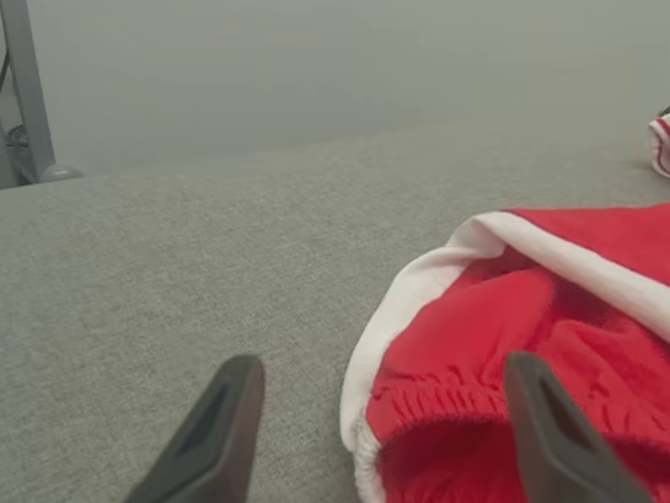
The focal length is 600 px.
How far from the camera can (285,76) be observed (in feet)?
2.200

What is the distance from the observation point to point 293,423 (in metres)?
0.179

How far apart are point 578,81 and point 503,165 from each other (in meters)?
0.600

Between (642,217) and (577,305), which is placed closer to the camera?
(577,305)

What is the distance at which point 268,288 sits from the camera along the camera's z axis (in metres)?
0.239

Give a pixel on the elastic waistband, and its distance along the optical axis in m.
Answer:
(456, 476), 0.150 m

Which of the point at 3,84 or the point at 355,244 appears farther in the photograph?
the point at 3,84

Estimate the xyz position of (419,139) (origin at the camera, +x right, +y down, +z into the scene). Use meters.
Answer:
(0.058, -0.075, 0.420)

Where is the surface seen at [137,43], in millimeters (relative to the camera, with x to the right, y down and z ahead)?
(-176, -184, 586)

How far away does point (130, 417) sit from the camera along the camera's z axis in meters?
0.178

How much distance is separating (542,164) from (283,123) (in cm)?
37.0

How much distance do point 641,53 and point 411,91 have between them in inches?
16.59

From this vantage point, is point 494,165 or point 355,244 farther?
point 494,165

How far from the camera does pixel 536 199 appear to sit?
33.4cm

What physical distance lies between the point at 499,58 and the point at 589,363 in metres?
0.705

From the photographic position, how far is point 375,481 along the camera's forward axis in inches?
5.40

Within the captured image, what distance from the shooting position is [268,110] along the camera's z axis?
2.230 ft

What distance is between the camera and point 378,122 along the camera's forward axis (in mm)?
756
